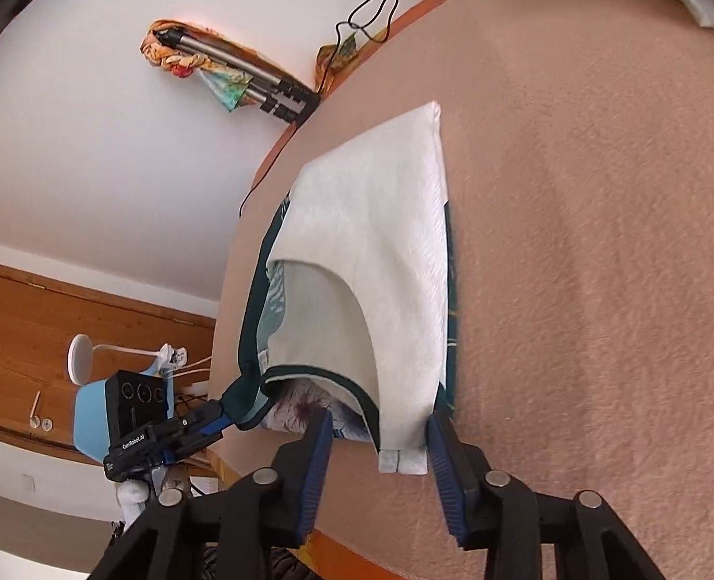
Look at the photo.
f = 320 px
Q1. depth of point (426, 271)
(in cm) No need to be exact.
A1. About 15 cm.

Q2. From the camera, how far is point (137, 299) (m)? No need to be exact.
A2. About 1.46 m.

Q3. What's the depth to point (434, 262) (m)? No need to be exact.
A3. About 0.15 m.

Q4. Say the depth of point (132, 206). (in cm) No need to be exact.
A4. About 87 cm.

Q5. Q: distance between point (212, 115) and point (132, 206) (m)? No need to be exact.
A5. About 0.51 m.

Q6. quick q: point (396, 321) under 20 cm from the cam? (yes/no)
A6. Yes.

